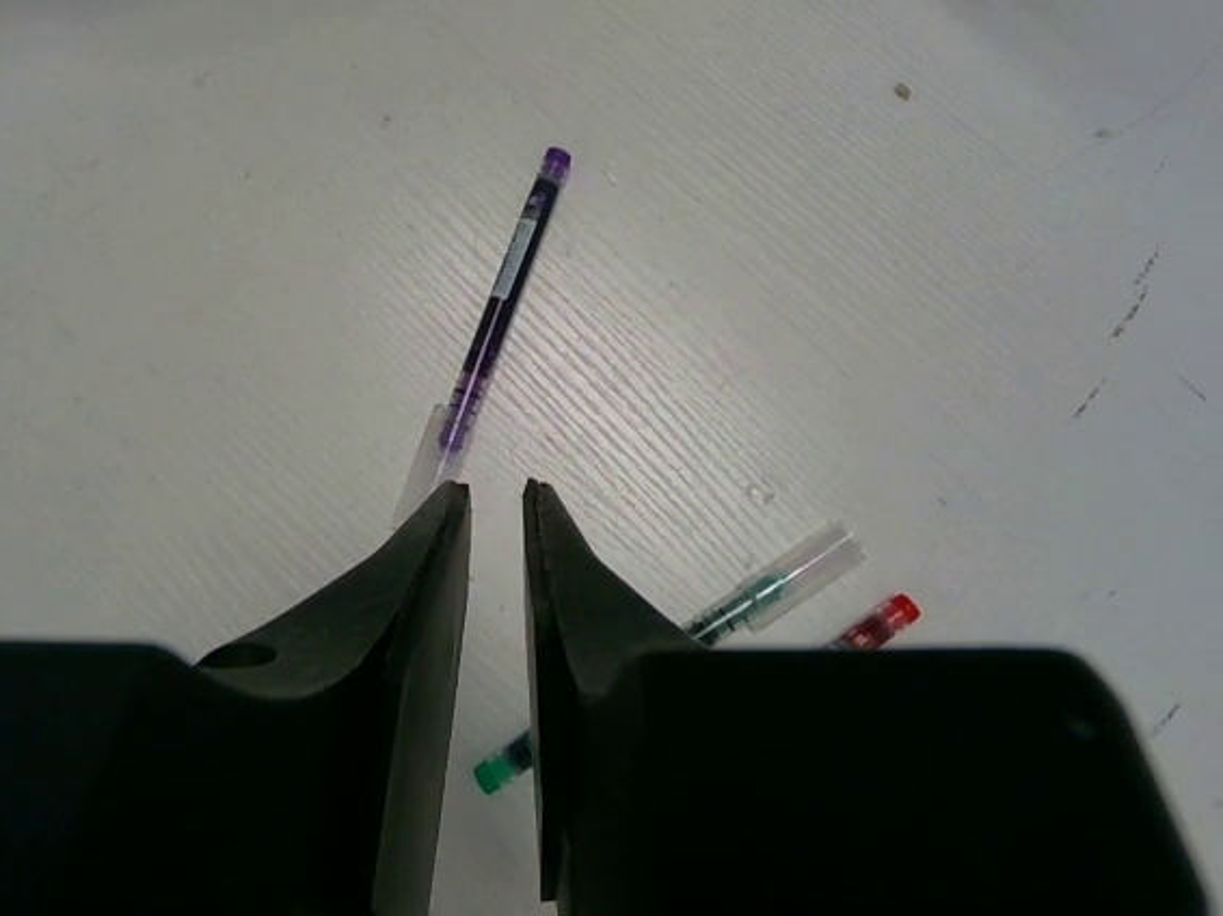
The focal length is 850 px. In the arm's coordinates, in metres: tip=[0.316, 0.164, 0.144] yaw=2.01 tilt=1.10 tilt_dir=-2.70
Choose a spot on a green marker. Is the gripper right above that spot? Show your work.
Green marker: pixel (826, 554)
Going straight down, the gripper lands at: (509, 547)
Error right in the picture: about 0.103 m
Error up in the picture: about -0.001 m
Picture right, in the arm's axes = (cos(yaw), sin(yaw)) = (cos(2.01), sin(2.01)) = (-0.425, 0.905)
Picture up, in the arm's axes = (-sin(yaw), cos(yaw)) = (-0.905, -0.425)
Move = error right * picture right + error up * picture up = 0.103 * (-0.425, 0.905) + (-0.001) * (-0.905, -0.425) = (-0.043, 0.094) m
Target = tip + move = (0.316, 0.164) + (-0.043, 0.094) = (0.273, 0.258) m
Length of the move = sqrt((-0.043)^2 + 0.094^2) = 0.103 m
Lined up (within 0.02 m)? 0.103 >= 0.02, so no
